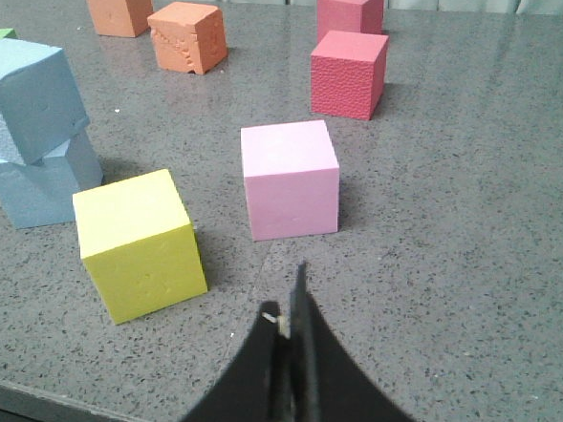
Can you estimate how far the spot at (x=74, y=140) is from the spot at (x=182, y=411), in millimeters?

213

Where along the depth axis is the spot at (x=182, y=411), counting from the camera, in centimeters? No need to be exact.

25

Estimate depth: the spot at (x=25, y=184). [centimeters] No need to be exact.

34

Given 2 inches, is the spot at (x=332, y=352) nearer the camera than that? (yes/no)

No.

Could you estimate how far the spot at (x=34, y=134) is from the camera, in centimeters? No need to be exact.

32

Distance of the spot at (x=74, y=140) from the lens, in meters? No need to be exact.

0.35

